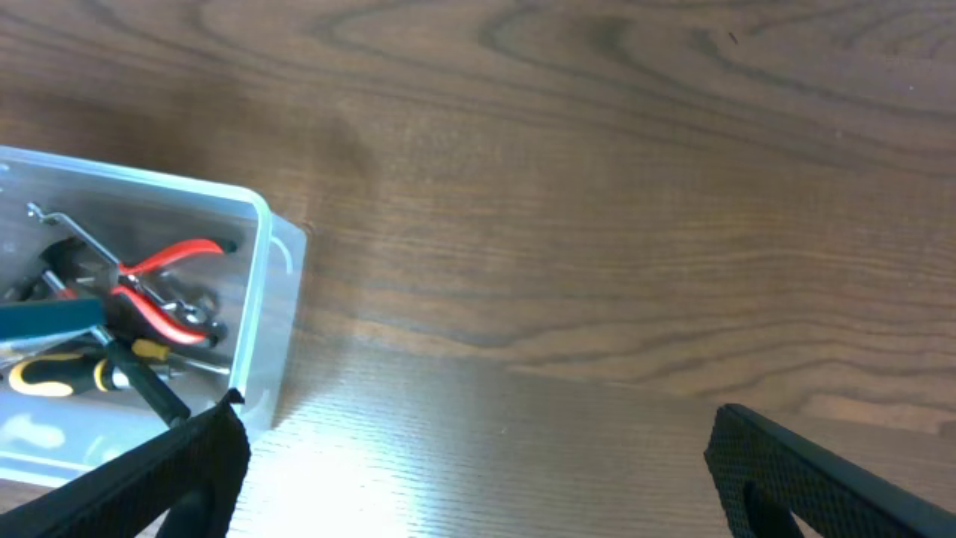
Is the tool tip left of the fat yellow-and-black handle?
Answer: no
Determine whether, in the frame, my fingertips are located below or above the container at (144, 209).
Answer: below
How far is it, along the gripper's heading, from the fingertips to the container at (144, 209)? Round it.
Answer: around 29 cm
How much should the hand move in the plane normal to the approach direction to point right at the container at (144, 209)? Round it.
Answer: left by 26 cm and down by 5 cm
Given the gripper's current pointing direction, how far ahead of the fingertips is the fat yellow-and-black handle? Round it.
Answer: around 21 cm
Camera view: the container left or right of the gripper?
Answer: left
